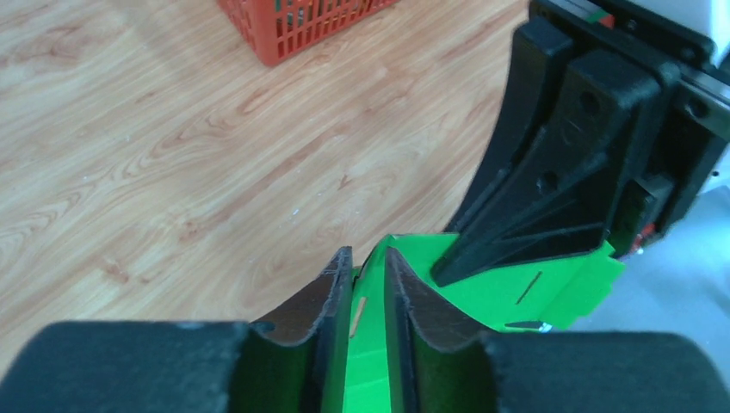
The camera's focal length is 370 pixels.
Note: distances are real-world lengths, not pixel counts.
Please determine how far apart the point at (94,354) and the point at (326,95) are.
Roughly 512 mm.
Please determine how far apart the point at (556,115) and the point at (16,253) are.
Roughly 524 mm.
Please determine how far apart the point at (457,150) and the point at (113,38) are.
Roughly 476 mm.
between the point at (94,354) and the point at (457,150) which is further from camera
The point at (457,150), by depth.
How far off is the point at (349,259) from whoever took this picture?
128 mm.
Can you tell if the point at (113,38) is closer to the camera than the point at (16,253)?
no
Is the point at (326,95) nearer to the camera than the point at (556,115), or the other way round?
It's the point at (556,115).
